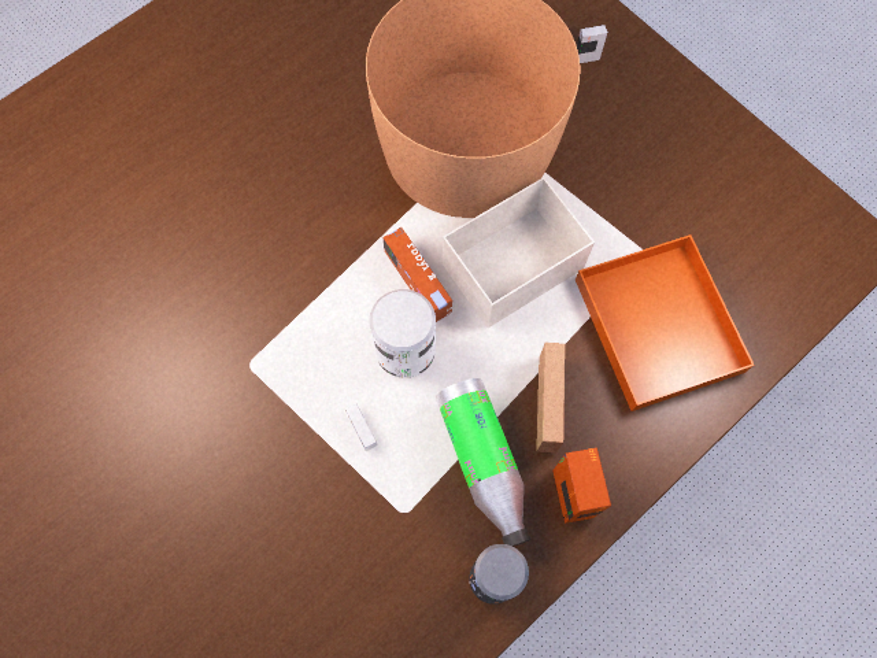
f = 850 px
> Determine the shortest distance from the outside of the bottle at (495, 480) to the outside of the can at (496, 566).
roughly 6 mm
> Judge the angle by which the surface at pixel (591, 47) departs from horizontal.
roughly 90 deg
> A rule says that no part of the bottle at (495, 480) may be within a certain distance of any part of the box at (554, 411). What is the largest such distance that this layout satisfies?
roughly 33 mm
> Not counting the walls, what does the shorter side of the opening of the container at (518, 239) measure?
roughly 100 mm
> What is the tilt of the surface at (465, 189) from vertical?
roughly 4 deg
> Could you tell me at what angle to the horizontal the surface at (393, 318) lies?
roughly 0 deg
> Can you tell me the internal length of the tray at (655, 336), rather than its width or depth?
roughly 176 mm
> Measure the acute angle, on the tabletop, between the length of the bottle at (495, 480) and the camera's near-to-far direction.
roughly 21 deg
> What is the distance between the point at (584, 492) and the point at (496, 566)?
roughly 126 mm
